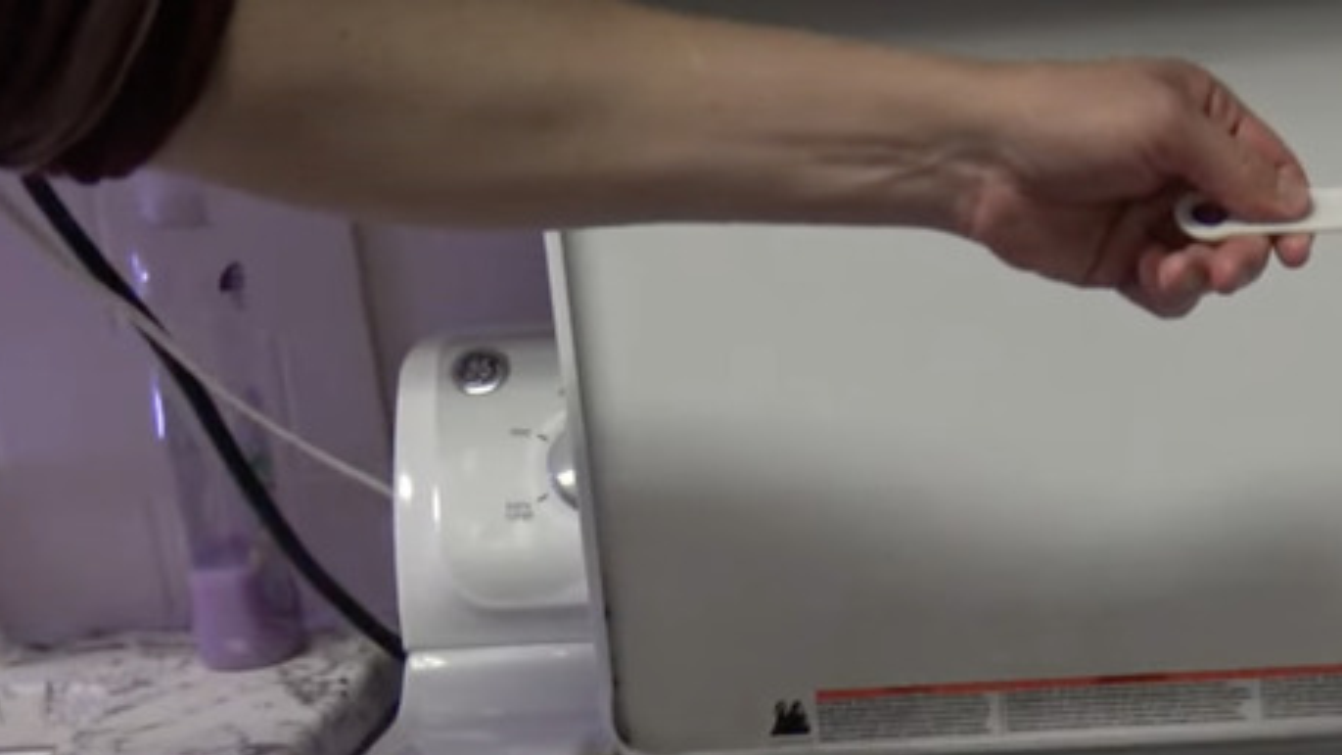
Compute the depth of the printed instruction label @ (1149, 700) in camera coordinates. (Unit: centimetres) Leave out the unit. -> 144.4
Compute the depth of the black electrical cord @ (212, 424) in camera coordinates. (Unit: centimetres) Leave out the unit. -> 162.9
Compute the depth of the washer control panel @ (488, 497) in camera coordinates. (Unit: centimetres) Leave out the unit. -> 152.5
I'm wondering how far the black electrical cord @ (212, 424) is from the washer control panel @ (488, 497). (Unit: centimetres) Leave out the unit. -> 19.2
